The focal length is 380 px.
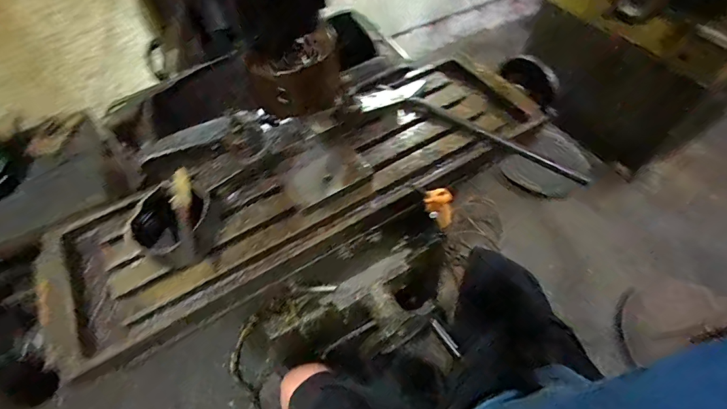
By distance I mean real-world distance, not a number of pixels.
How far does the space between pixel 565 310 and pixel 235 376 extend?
1.178m

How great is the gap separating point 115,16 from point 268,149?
1.255m

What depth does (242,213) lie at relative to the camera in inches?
22.51

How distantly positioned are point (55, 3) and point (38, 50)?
176 millimetres

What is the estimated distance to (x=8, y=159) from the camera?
47.13 inches

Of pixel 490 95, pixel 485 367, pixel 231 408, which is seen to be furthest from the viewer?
pixel 231 408

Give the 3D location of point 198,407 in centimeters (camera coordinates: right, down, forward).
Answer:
(-52.2, 64.2, 120.3)

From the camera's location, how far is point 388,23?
2.053 m

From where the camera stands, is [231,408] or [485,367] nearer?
[485,367]

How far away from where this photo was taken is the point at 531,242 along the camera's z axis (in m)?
1.588

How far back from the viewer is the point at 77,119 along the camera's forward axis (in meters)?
1.336

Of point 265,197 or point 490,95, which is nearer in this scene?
point 265,197

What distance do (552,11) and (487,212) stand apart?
1.269 meters

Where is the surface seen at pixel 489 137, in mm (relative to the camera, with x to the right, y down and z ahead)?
(211, -113, 639)

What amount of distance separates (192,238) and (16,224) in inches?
44.06

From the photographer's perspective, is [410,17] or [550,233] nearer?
[550,233]

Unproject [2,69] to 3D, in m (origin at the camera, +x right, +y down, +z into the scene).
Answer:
(-1.232, -0.462, 1.298)

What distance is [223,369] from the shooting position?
125.8 centimetres

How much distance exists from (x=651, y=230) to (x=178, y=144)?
159.7 centimetres

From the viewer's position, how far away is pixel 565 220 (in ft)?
4.963

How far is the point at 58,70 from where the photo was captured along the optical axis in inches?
54.86

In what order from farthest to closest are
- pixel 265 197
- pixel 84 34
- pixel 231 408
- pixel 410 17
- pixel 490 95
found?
pixel 410 17, pixel 84 34, pixel 231 408, pixel 490 95, pixel 265 197

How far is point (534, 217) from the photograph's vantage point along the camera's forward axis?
61.37 inches
